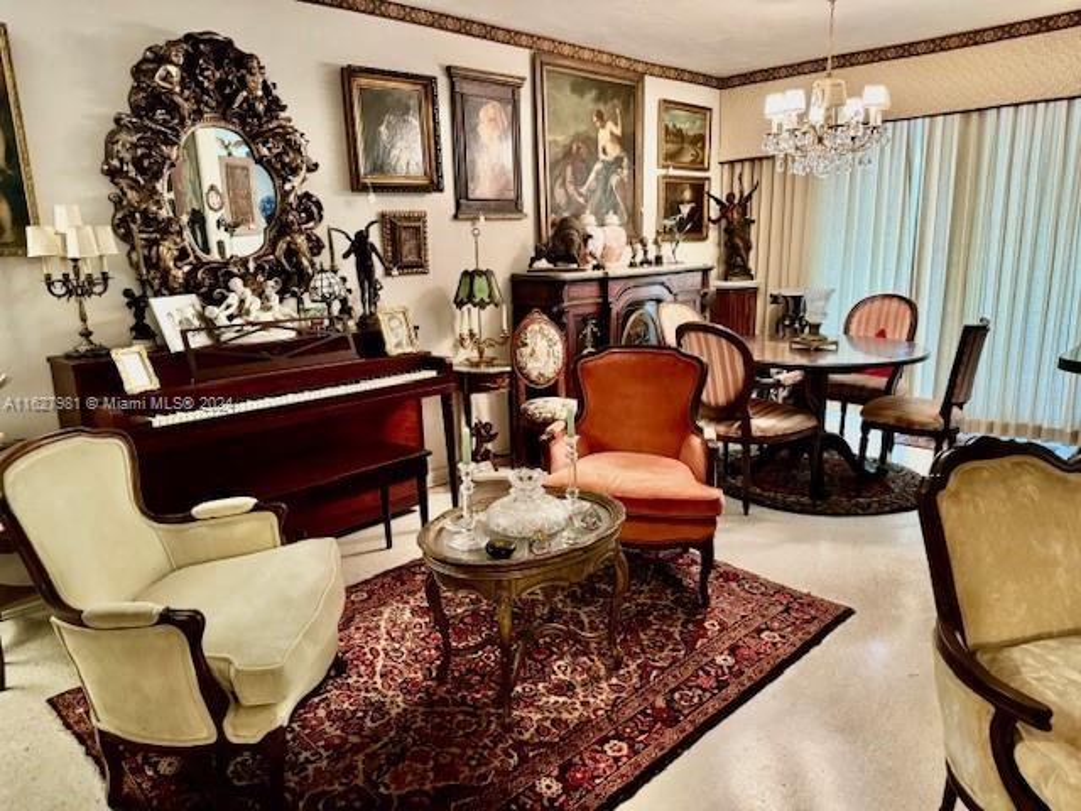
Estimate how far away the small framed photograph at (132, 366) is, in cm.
288.9
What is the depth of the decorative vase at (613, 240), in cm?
503.9
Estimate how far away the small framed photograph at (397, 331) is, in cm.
380.9
